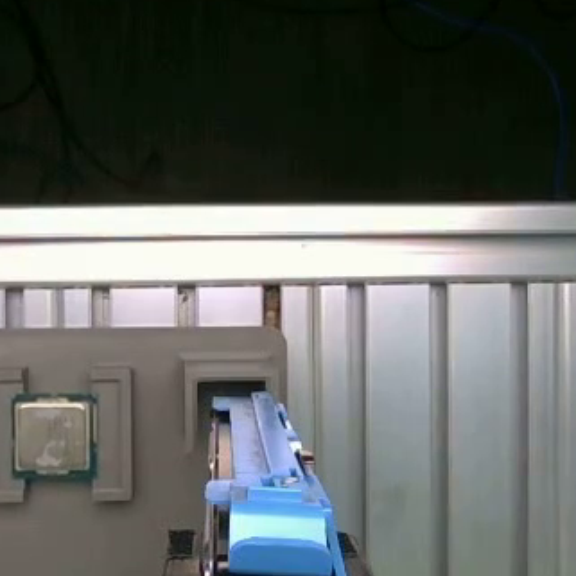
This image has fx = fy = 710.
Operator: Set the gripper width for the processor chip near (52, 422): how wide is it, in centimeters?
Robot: About 3.3 centimeters, judging by the image.
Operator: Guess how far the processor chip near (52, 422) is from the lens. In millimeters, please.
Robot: The camera is 307 millimeters from the processor chip near (52, 422).
